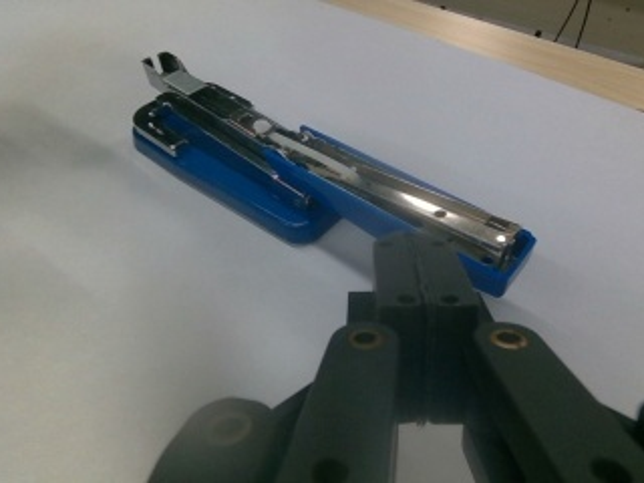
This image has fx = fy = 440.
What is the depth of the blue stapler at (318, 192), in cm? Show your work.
Physical size ≈ 4.7 cm
Edges: (294, 242), (342, 144)
Size in pixels = √((342 − 294)² + (242 − 144)²) = 109 px
Distance = focal length × physical size / size in pixels = 440 × 4.7 / 109 = 19.0 cm
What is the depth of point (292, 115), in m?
0.26
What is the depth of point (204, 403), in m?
0.15
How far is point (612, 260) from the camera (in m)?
0.19
